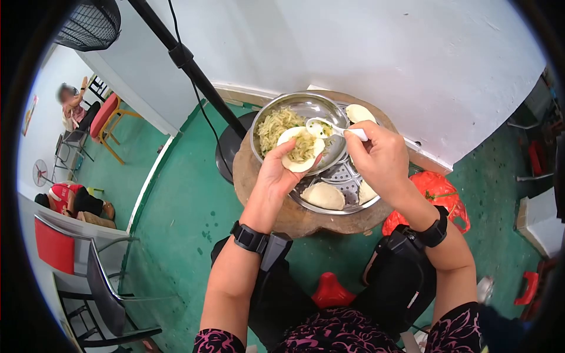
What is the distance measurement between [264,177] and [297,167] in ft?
0.207

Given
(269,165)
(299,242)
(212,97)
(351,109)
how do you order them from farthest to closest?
(299,242)
(212,97)
(351,109)
(269,165)

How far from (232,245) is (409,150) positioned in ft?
2.375

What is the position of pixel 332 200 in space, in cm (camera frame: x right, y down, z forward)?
(7.8, 4.6, 36.5)

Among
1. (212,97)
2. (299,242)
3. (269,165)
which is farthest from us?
(299,242)

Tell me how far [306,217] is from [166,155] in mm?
1065

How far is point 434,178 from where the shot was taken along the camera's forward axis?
25.35 inches

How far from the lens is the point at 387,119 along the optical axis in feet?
1.405

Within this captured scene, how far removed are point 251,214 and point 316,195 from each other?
0.470ft

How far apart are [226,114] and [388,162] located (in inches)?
22.52

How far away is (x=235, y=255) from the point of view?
26.6cm

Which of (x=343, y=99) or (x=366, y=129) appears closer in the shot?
(x=366, y=129)

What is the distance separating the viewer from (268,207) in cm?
28.9

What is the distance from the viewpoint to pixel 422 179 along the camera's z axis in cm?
65.1

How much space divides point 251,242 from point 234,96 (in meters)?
0.892

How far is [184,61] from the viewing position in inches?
12.75

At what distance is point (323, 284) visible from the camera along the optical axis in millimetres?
580

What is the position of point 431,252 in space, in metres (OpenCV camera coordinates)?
(0.217, 0.118, 0.208)

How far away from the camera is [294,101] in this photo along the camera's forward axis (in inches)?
18.45

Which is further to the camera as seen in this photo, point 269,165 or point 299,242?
point 299,242

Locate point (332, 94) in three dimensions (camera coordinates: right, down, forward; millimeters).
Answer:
(109, -238, 473)

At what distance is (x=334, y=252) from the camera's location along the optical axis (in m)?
0.688
